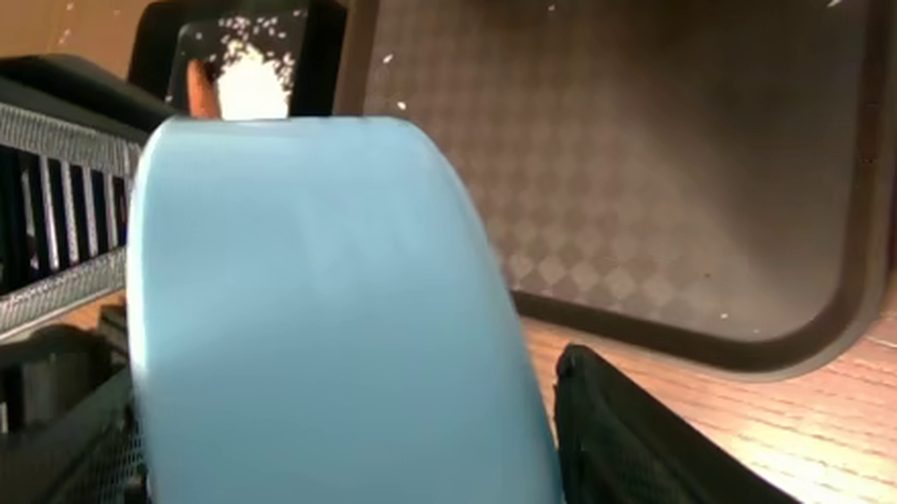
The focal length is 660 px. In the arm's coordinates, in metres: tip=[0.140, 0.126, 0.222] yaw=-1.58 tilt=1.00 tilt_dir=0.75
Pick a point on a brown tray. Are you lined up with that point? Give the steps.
Brown tray: pixel (657, 111)
Going straight down, the gripper lands at: (789, 353)
Offset right in the picture ≈ -0.043 m
Offset up in the picture ≈ 0.105 m
Picture right, in the arm's axes = (cos(yaw), sin(yaw)) = (cos(-1.58), sin(-1.58)) = (-0.009, -1.000)
Picture up, in the arm's axes = (-sin(yaw), cos(yaw)) = (1.000, -0.009)
Move = offset right · picture right + offset up · picture up = -0.043 · (-0.009, -1.000) + 0.105 · (1.000, -0.009) = (0.105, 0.042) m
Target = tip + move = (0.140, 0.126) + (0.105, 0.042) = (0.245, 0.168) m
Distance to move = √(0.105² + 0.042²) = 0.113 m
Lined up (within 0.02 m)? 0.113 ≥ 0.02, so no
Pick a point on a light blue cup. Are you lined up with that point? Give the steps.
Light blue cup: pixel (337, 388)
Going straight down, the gripper lands at: (789, 353)
Offset right in the picture ≈ 0.014 m, ignoring height (the point only appears left of the landing spot because of the viewpoint)
Offset up in the picture ≈ 0.004 m
Picture right, in the arm's axes = (cos(yaw), sin(yaw)) = (cos(-1.58), sin(-1.58)) = (-0.009, -1.000)
Picture up, in the arm's axes = (-sin(yaw), cos(yaw)) = (1.000, -0.009)
Move = offset right · picture right + offset up · picture up = 0.014 · (-0.009, -1.000) + 0.004 · (1.000, -0.009) = (0.004, -0.014) m
Target = tip + move = (0.140, 0.126) + (0.004, -0.014) = (0.144, 0.112) m
Distance to move = √(0.004² + (-0.014)²) = 0.015 m
Lined up (within 0.02 m)? 0.015 < 0.02, so yes
